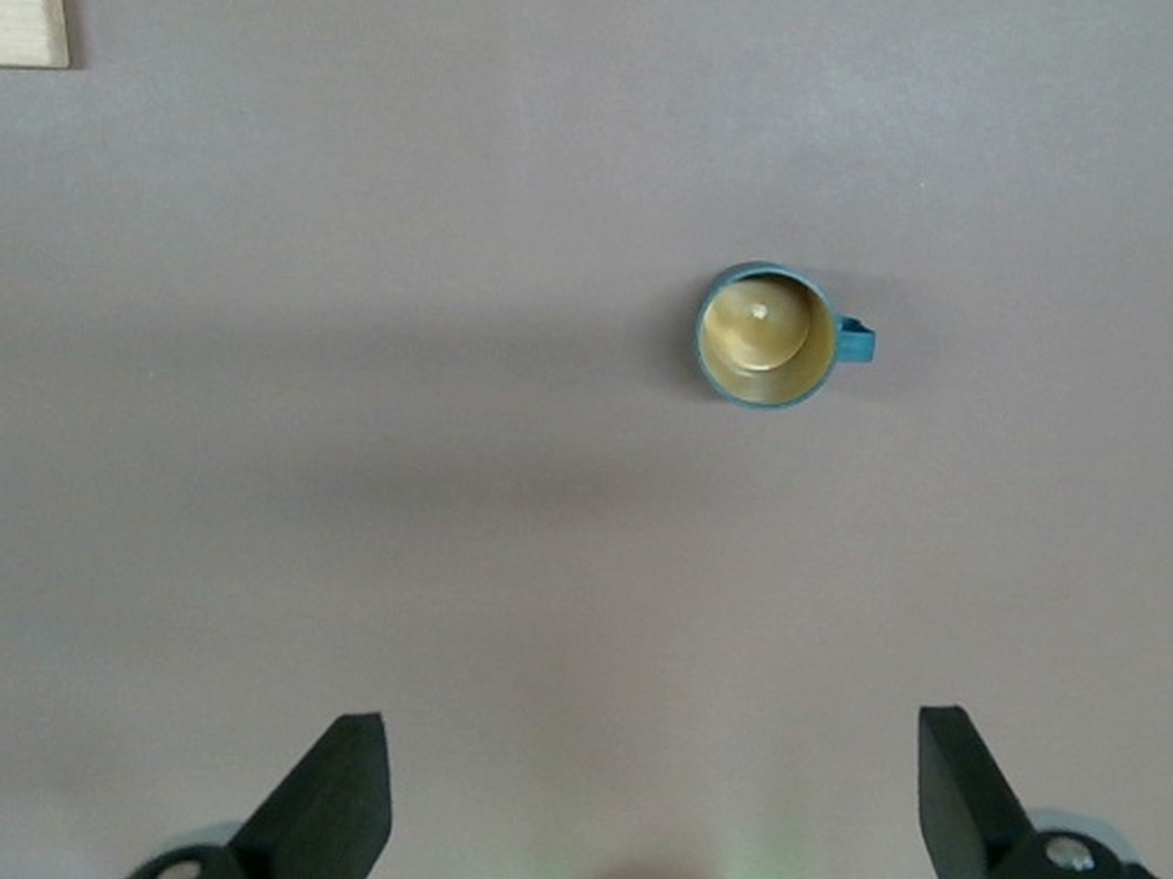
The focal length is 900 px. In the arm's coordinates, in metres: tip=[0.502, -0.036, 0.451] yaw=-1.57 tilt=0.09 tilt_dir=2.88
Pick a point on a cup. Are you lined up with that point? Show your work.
Cup: at (771, 336)
Spot straight below the gripper: (705, 356)
Offset right in the image ≈ 0.043 m
Offset up in the image ≈ 0.009 m
Image right, in the arm's axes = (cos(yaw), sin(yaw)) = (cos(-1.57), sin(-1.57)) = (0.001, -1.000)
Image up, in the arm's axes = (-sin(yaw), cos(yaw)) = (1.000, 0.001)
Move = offset right · image right + offset up · image up = 0.043 · (0.001, -1.000) + 0.009 · (1.000, 0.001) = (0.009, -0.043) m
Goal = tip + move = (0.502, -0.036) + (0.009, -0.043) = (0.511, -0.079) m
Distance to move = √(0.009² + (-0.043)²) = 0.044 m
Lined up (within 0.02 m)? 0.044 ≥ 0.02, so no
